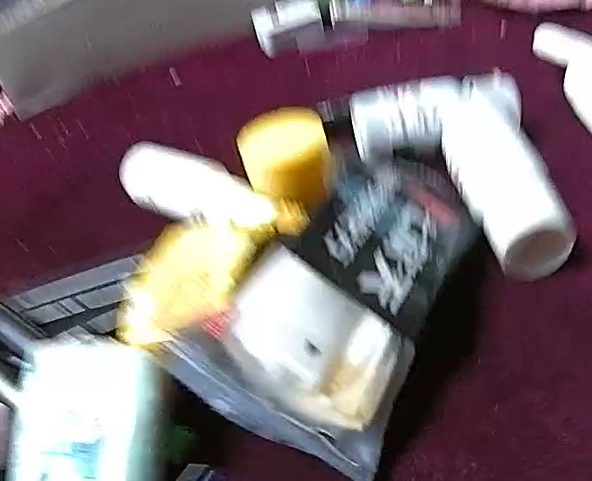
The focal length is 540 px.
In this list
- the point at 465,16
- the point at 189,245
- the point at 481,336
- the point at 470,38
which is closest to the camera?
the point at 481,336

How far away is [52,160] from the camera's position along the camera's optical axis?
389 mm

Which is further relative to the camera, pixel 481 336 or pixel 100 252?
pixel 100 252

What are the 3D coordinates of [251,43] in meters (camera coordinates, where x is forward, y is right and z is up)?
(0.442, -0.044, 0.170)

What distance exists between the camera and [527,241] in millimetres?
177

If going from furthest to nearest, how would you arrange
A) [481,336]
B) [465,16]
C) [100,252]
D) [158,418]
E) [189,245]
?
1. [465,16]
2. [100,252]
3. [189,245]
4. [481,336]
5. [158,418]

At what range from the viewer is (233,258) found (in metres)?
0.195

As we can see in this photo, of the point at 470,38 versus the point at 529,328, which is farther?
the point at 470,38

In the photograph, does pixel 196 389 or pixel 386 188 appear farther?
pixel 386 188

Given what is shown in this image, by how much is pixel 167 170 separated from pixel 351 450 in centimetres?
17.3

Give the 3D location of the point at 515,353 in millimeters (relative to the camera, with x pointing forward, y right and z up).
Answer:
(166, 73, -37)

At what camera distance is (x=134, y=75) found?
466 mm

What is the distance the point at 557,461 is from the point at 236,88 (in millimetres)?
323

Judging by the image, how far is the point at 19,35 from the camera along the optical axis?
0.431 metres

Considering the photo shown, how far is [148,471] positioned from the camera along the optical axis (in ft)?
0.470

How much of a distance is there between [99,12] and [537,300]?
1.414 feet

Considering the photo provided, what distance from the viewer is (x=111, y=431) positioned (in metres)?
0.146

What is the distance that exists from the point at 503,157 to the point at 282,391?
0.126 meters

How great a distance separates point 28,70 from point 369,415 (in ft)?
1.567

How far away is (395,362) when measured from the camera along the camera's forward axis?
5.84 inches

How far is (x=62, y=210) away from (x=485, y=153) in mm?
255

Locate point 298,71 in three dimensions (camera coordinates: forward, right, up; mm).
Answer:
(372, -2, 120)

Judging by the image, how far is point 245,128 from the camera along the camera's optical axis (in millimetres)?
329
